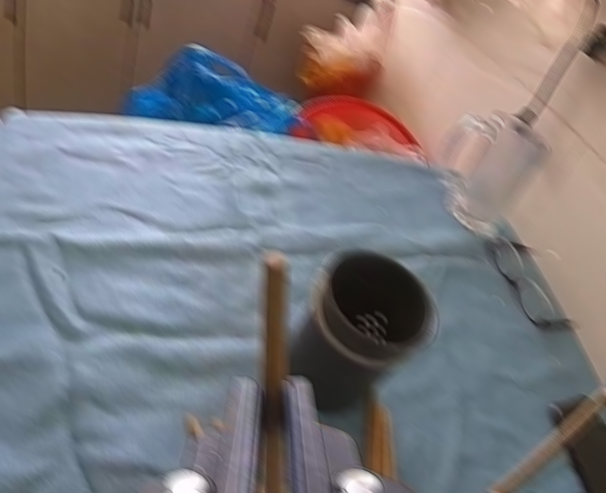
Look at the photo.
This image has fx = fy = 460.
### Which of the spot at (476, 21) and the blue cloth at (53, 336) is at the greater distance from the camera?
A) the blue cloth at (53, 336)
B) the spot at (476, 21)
B

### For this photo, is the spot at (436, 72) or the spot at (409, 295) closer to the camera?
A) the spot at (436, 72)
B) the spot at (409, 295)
B

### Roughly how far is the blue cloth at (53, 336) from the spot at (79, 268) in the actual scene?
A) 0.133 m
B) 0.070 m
B

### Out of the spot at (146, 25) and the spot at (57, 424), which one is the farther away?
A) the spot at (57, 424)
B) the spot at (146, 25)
B

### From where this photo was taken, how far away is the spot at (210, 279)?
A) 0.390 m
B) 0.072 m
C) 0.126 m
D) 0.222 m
A

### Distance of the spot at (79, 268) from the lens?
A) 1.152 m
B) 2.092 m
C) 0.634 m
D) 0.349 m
D

